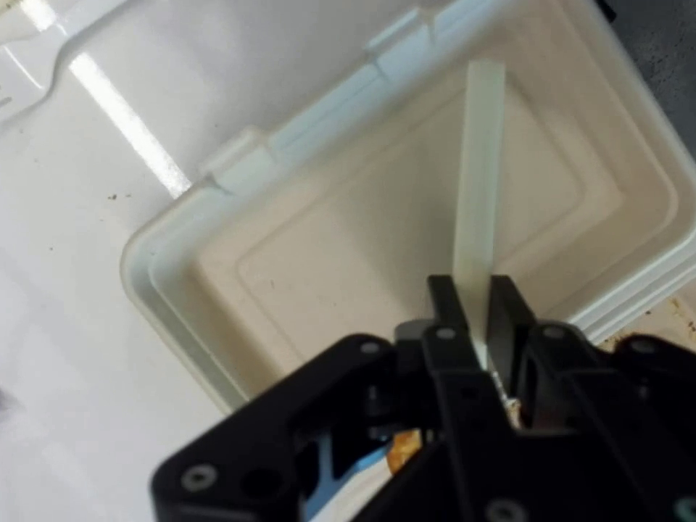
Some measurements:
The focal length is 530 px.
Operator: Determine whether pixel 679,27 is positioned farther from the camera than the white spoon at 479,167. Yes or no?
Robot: yes
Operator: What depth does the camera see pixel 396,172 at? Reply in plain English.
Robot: It's 25.3 centimeters away.
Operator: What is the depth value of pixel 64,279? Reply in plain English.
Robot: Maybe 25.9 centimeters.
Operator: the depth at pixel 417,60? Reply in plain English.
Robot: Somewhere near 23.3 centimeters.
